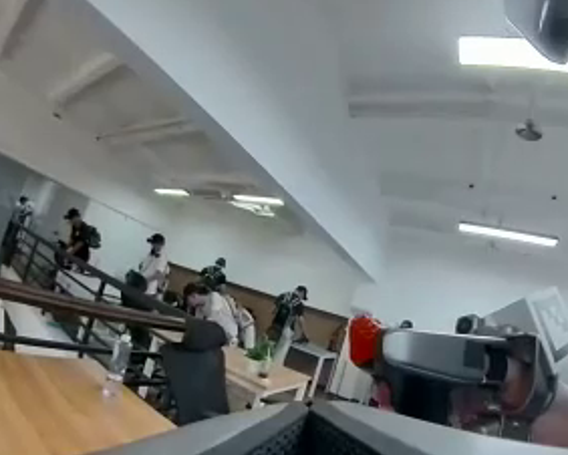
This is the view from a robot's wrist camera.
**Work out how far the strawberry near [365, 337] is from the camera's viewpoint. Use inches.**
8.0 inches or so.

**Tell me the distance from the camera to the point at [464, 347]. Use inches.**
It's 7.0 inches away.

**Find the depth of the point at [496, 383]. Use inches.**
It's roughly 6.9 inches from the lens.

